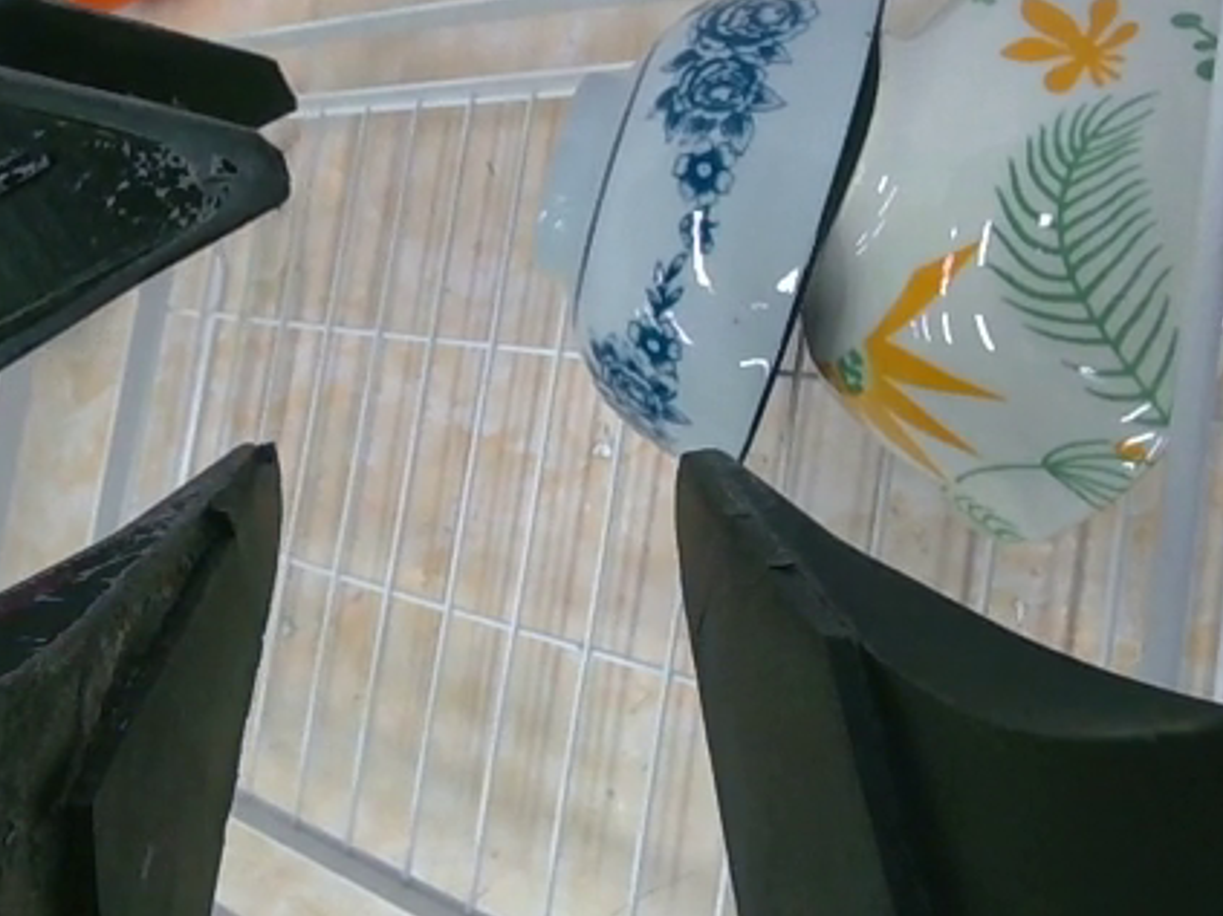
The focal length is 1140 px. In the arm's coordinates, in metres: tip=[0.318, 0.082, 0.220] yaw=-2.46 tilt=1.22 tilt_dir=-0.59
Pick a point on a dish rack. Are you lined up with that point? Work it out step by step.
Dish rack: pixel (472, 738)
Spot straight below the gripper: (962, 524)
Offset right in the picture: about -0.176 m
Offset up in the picture: about -0.070 m
Picture right, in the arm's axes = (cos(yaw), sin(yaw)) = (cos(-2.46), sin(-2.46)) = (-0.777, -0.630)
Picture up, in the arm's axes = (-sin(yaw), cos(yaw)) = (0.630, -0.777)
Move = offset right * picture right + offset up * picture up = -0.176 * (-0.777, -0.630) + (-0.070) * (0.630, -0.777) = (0.093, 0.165) m
New position = tip + move = (0.318, 0.082) + (0.093, 0.165) = (0.411, 0.247) m
Distance to move = sqrt(0.093^2 + 0.165^2) = 0.189 m
Lined up (within 0.02 m)? 0.189 >= 0.02, so no
